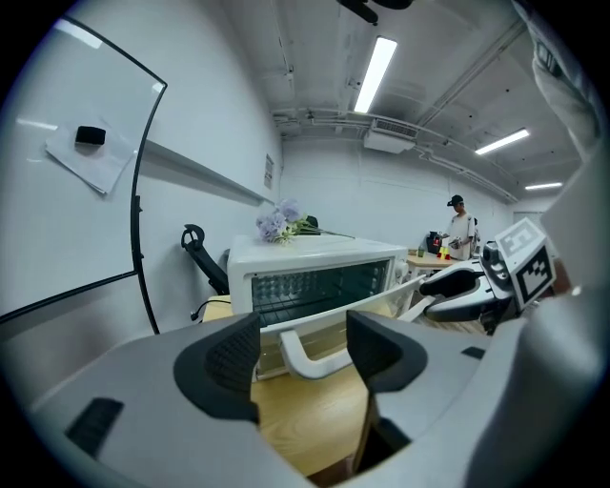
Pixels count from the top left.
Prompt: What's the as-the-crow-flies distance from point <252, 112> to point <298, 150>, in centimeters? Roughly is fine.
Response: Roughly 173 cm

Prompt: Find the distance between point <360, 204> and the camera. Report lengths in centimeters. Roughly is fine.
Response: Roughly 304 cm

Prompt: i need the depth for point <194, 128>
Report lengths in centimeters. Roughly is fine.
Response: Roughly 72 cm

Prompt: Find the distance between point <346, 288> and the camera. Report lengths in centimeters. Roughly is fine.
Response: Roughly 47 cm

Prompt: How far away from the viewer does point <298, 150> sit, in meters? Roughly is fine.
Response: Roughly 3.00 m

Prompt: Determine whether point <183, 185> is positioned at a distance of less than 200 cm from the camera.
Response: Yes

